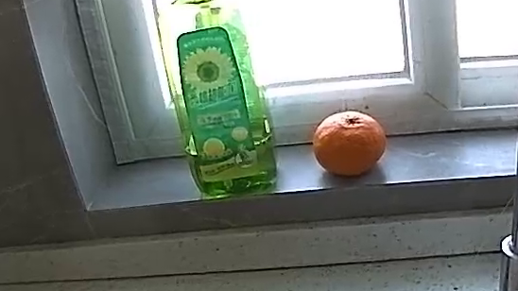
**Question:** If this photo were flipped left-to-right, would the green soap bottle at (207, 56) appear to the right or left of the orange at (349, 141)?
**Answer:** right

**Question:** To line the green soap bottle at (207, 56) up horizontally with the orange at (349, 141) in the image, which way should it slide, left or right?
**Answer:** right

